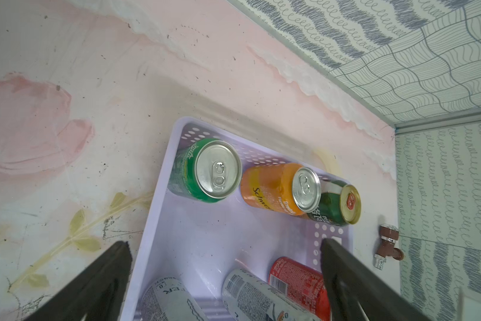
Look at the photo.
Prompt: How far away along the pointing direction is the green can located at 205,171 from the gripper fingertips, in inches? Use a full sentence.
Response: The approach-axis offset between the TCP and the green can located at 205,171 is 4 in.

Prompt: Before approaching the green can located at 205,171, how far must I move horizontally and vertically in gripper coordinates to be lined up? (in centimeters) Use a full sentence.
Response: The in-plane displacement from the gripper axis to the green can located at 205,171 amounts to 2 cm left and 3 cm down.

